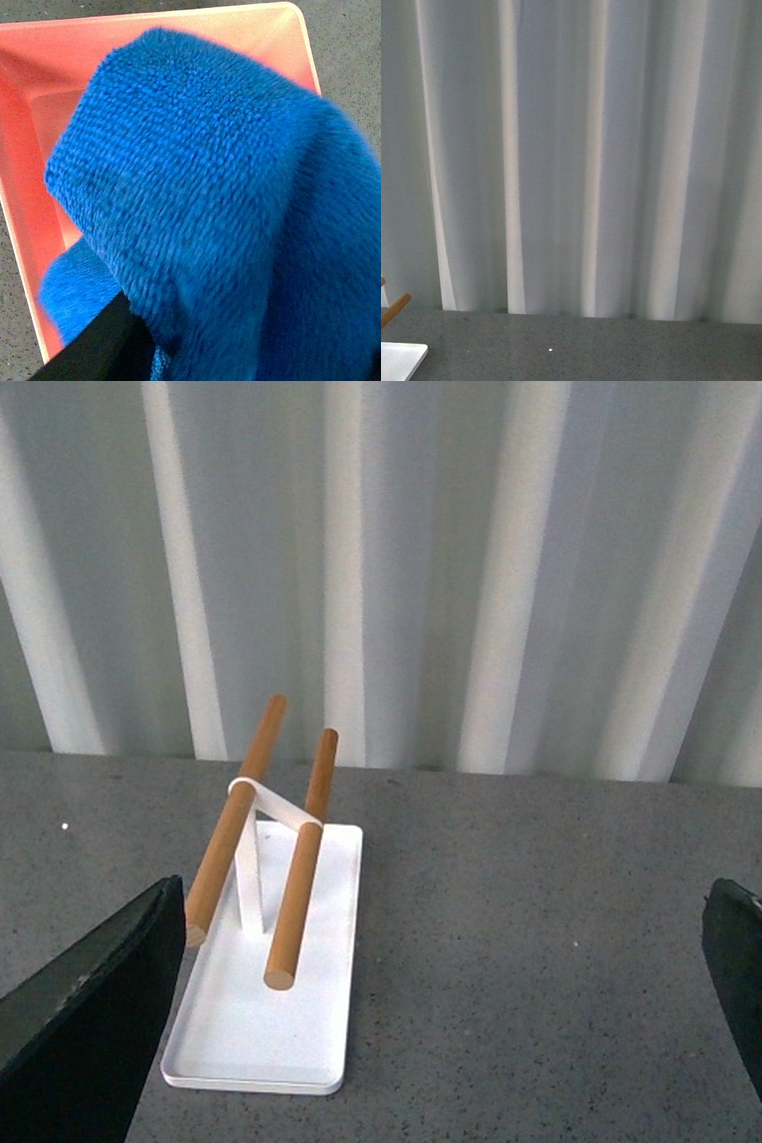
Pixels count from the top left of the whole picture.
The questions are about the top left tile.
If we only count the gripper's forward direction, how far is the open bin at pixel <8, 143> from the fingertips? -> About 136 millimetres.
